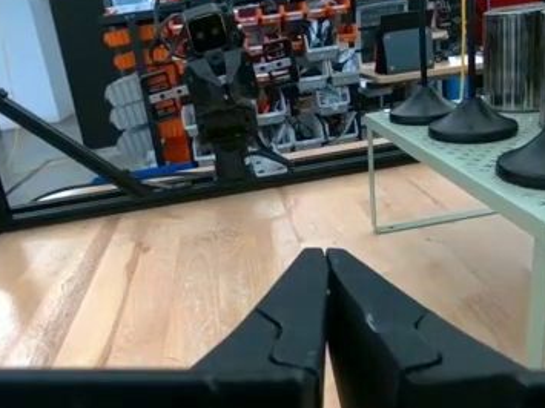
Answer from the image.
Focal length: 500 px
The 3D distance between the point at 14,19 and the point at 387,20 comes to 3520 millimetres.
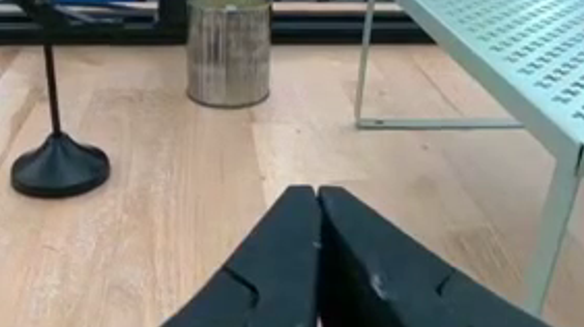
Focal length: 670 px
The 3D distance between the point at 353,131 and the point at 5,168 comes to 272 millimetres.
